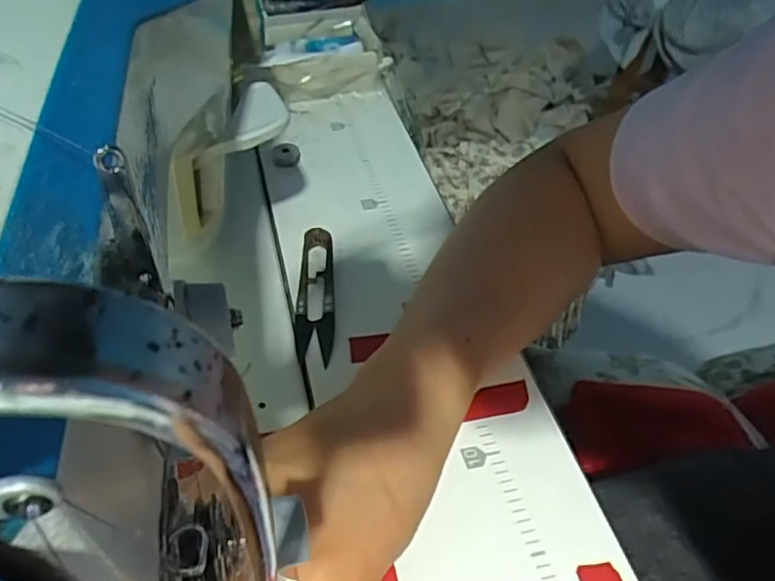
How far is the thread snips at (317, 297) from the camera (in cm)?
36.1
